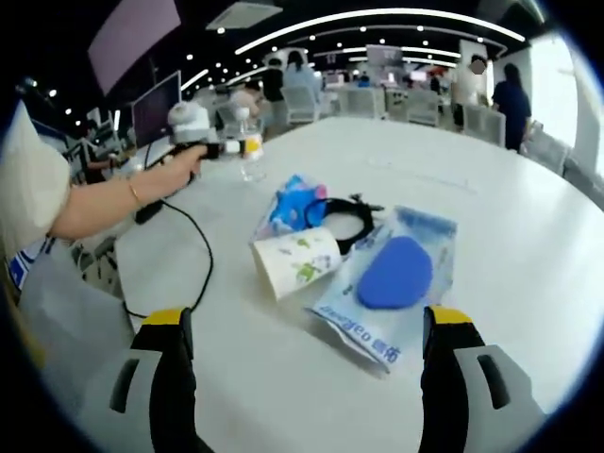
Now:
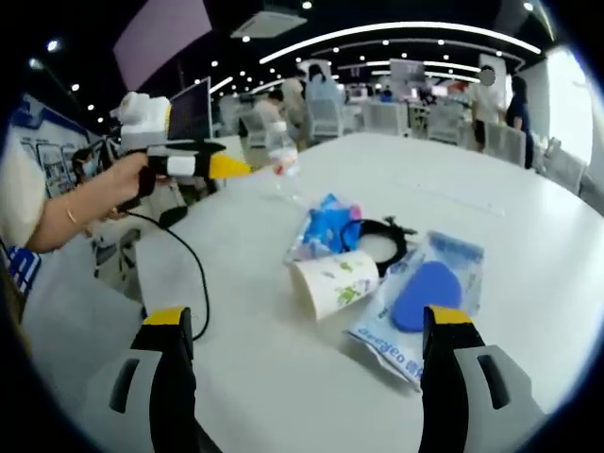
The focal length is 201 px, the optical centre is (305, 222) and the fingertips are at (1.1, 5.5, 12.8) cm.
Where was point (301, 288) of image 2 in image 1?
[260, 266]
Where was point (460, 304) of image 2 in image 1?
[431, 280]
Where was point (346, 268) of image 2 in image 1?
[303, 244]
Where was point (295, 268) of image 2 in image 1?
[254, 247]
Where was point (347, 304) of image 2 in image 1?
[309, 281]
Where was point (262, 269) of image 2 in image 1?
[231, 252]
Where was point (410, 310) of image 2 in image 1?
[376, 287]
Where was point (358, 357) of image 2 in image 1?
[320, 334]
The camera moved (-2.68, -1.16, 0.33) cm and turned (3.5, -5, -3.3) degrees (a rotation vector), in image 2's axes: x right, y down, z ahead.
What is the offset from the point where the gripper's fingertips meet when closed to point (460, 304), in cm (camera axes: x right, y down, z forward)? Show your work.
Same point in image 1: (431, 280)
Lens distortion: too large to triangulate
Depth by eye ≈ 16.3 cm
Right of the camera ≈ 17.5 cm
Down from the camera ≈ 9.3 cm
Offset = (right, down, depth) - fingertips = (17.5, 9.3, 16.3) - (1.1, 5.5, 12.8) = (16.4, 3.8, 3.5) cm
Would closing now pinch that exact spot? no
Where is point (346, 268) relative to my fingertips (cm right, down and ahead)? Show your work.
Same point in image 1: (303, 244)
Lens distortion: small
Without the rotation = (303, 244) rotated by (-3.5, 5, 3.3) degrees = (319, 257)
Parallax in x = 319 - 346 = -27 px
Pixels from centre = 319 - 305 = 14 px
Depth = (focal length · move right - pixels from centre · move ahead) / parallax = (201 · (-2.68) - 14 · 0.33) / (-27) = (-538.68 - 4.62) / (-27) = -543.3 / (-27) = 20.1 cm
Right of the camera ≈ 4.2 cm
Down from the camera ≈ 4.8 cm
Offset = (right, down, depth) - fingertips = (4.2, 4.8, 20.1) - (1.1, 5.5, 12.8) = (3.1, -0.7, 7.3) cm
Would closing now pinch that exact spot? no
